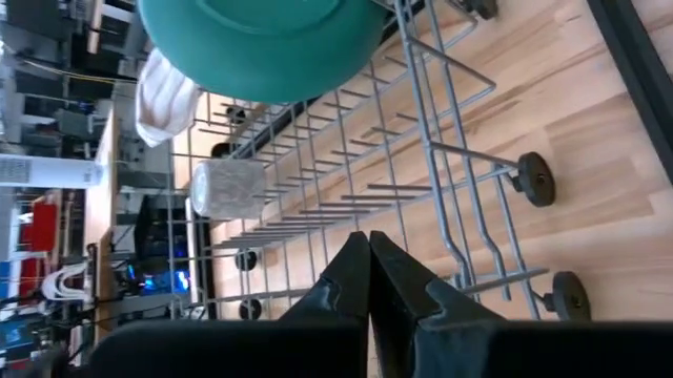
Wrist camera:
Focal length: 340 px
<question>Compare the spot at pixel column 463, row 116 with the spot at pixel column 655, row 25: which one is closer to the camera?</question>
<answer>The spot at pixel column 655, row 25</answer>
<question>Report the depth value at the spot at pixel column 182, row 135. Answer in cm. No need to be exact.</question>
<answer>104 cm</answer>
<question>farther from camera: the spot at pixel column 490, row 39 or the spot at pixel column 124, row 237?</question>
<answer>The spot at pixel column 124, row 237</answer>
